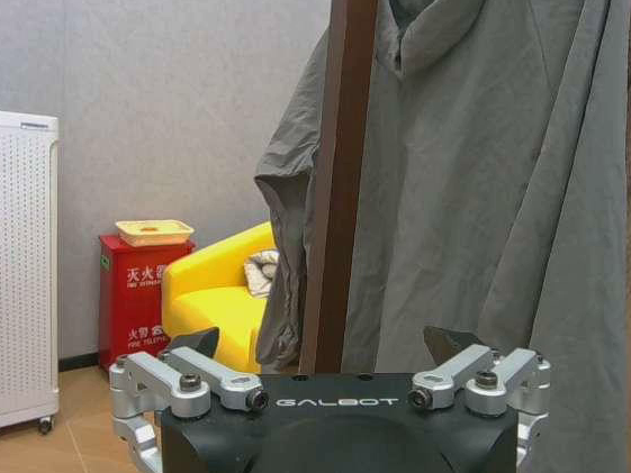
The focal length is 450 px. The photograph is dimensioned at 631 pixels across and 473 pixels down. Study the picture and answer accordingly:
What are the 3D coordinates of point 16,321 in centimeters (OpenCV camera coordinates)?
(-94.6, 27.1, 135.9)

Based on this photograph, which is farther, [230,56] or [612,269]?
[230,56]

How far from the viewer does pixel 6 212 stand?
1.291m

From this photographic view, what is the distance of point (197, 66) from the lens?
1960 millimetres

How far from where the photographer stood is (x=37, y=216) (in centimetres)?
134.6

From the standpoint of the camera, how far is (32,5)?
1538 mm

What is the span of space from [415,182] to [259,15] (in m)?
2.009

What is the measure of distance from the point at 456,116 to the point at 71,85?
5.729 feet

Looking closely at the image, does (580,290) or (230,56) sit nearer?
(580,290)

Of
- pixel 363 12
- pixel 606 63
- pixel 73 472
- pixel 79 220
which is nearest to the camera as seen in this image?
pixel 606 63

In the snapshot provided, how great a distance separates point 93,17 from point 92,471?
5.283 feet

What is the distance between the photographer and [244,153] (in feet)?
7.203

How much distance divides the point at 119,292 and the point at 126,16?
111.3 cm

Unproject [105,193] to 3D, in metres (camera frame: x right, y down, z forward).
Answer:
(-0.883, -0.179, 1.825)

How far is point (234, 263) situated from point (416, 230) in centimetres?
158.5

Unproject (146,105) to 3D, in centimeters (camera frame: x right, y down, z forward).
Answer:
(-71.9, -56.1, 185.6)

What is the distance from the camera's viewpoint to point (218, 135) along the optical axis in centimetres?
209.1

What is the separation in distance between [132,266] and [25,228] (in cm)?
47.7

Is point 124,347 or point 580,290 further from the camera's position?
point 124,347

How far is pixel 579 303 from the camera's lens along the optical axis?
0.304 m

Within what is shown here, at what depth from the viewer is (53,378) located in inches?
57.53

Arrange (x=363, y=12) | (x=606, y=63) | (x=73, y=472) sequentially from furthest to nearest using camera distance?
(x=73, y=472) > (x=363, y=12) > (x=606, y=63)

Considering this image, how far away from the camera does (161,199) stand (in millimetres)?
1976
